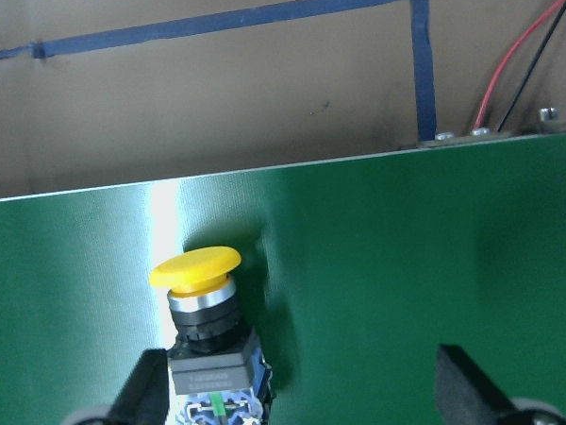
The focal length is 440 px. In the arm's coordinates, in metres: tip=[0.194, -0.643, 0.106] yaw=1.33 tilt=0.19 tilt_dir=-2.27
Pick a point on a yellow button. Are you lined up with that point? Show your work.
Yellow button: pixel (200, 302)
Where the gripper would land: (308, 322)
Error right in the image ~ -0.042 m
Error up in the image ~ 0.015 m
Image right, in the arm's axes = (cos(yaw), sin(yaw)) = (cos(1.33), sin(1.33)) = (0.238, 0.971)
Image up, in the arm's axes = (-sin(yaw), cos(yaw)) = (-0.971, 0.238)
Move = error right * image right + error up * image up = -0.042 * (0.238, 0.971) + 0.015 * (-0.971, 0.238) = (-0.025, -0.037) m
Target = tip + move = (0.194, -0.643) + (-0.025, -0.037) = (0.169, -0.680) m
Length of the move = sqrt((-0.025)**2 + (-0.037)**2) = 0.045 m
Lined up (within 0.02 m)? 0.045 >= 0.02, so no
